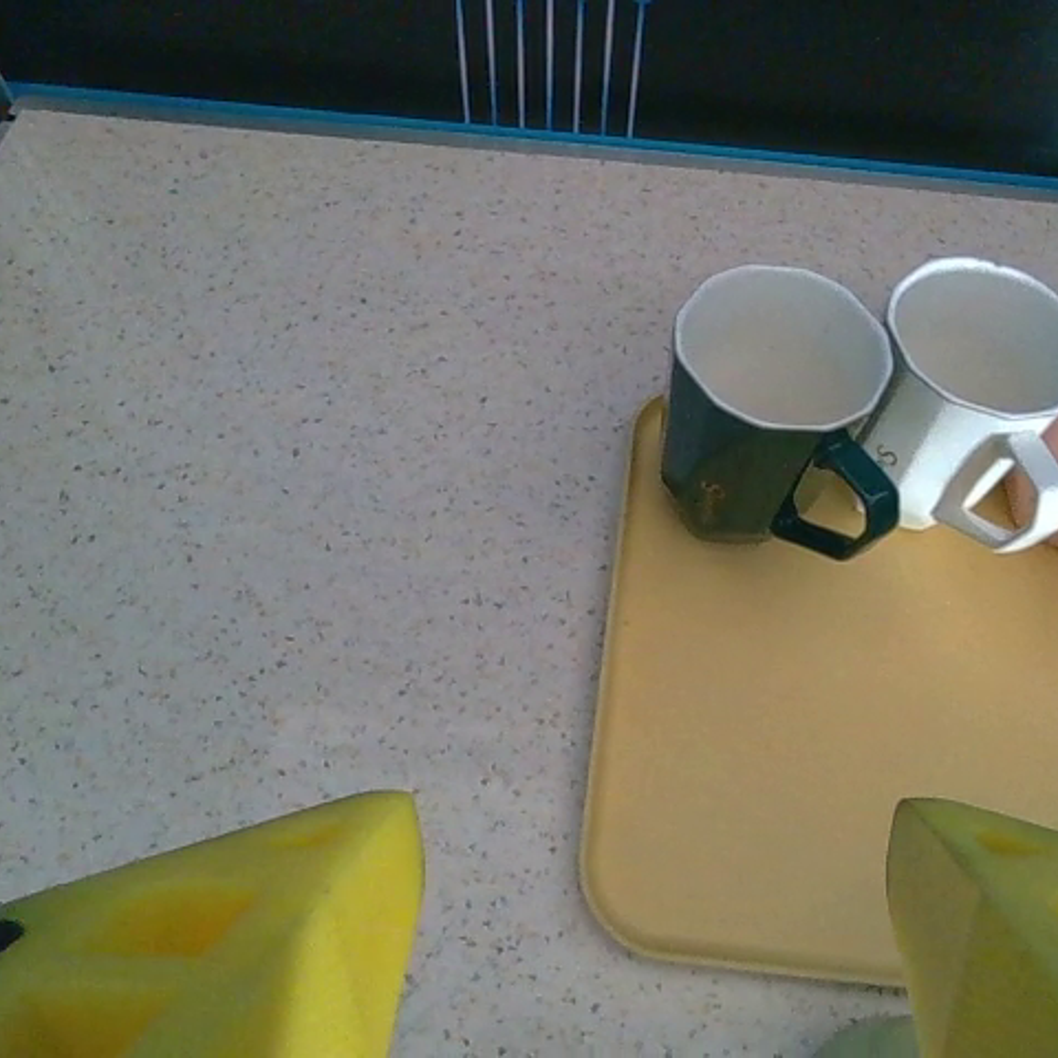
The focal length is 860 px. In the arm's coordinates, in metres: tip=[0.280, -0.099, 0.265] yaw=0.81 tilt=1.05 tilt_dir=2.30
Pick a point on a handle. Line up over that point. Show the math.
Handle: pixel (840, 452)
Going straight down, the gripper lands at: (561, 1001)
Gap right in the picture ~ 0.089 m
Gap up in the picture ~ 0.176 m
Picture right, in the arm's axes = (cos(yaw), sin(yaw)) = (cos(0.81), sin(0.81)) = (0.689, 0.724)
Picture up, in the arm's axes = (-sin(yaw), cos(yaw)) = (-0.724, 0.689)
Move = gap right * picture right + gap up * picture up = 0.089 * (0.689, 0.724) + 0.176 * (-0.724, 0.689) = (-0.066, 0.186) m
New position = tip + move = (0.280, -0.099) + (-0.066, 0.186) = (0.214, 0.087) m
Distance to move = sqrt((-0.066)**2 + 0.186**2) = 0.197 m
Lined up to begin with (within 0.02 m)? 0.197 >= 0.02, so no
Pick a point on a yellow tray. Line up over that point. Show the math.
Yellow tray: pixel (790, 693)
Going straight down, the gripper lands at: (561, 1001)
Gap right in the picture ~ 0.092 m
Gap up in the picture ~ 0.119 m
Picture right, in the arm's axes = (cos(yaw), sin(yaw)) = (cos(0.81), sin(0.81)) = (0.689, 0.724)
Picture up, in the arm's axes = (-sin(yaw), cos(yaw)) = (-0.724, 0.689)
Move = gap right * picture right + gap up * picture up = 0.092 * (0.689, 0.724) + 0.119 * (-0.724, 0.689) = (-0.023, 0.149) m
New position = tip + move = (0.280, -0.099) + (-0.023, 0.149) = (0.257, 0.050) m
Distance to move = sqrt((-0.023)**2 + 0.149**2) = 0.151 m
Lined up to begin with (within 0.02 m)? 0.151 >= 0.02, so no
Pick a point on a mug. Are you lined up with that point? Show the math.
Mug: pixel (781, 362)
Going straight down, the gripper lands at: (561, 1001)
Gap right in the picture ~ 0.070 m
Gap up in the picture ~ 0.217 m
Picture right, in the arm's axes = (cos(yaw), sin(yaw)) = (cos(0.81), sin(0.81)) = (0.689, 0.724)
Picture up, in the arm's axes = (-sin(yaw), cos(yaw)) = (-0.724, 0.689)
Move = gap right * picture right + gap up * picture up = 0.070 * (0.689, 0.724) + 0.217 * (-0.724, 0.689) = (-0.109, 0.200) m
New position = tip + move = (0.280, -0.099) + (-0.109, 0.200) = (0.171, 0.101) m
Distance to move = sqrt((-0.109)**2 + 0.200**2) = 0.228 m
Lined up (within 0.02 m)? 0.228 >= 0.02, so no
